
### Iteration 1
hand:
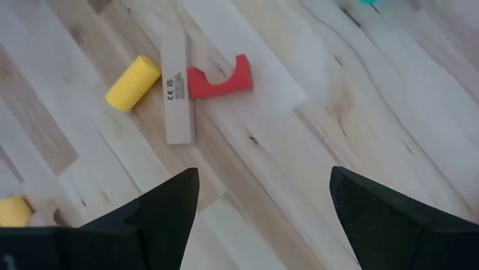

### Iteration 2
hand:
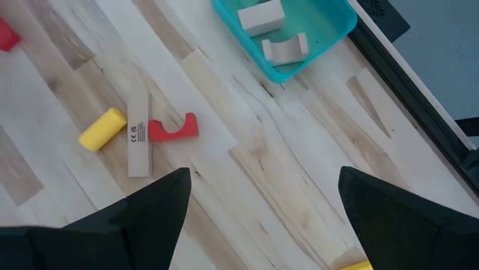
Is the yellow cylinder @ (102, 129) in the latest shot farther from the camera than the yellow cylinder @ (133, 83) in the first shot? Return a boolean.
true
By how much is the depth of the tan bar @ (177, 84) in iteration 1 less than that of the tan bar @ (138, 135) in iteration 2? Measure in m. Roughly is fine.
0.08 m
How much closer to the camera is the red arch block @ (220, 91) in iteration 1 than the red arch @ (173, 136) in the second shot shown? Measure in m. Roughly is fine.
0.08 m
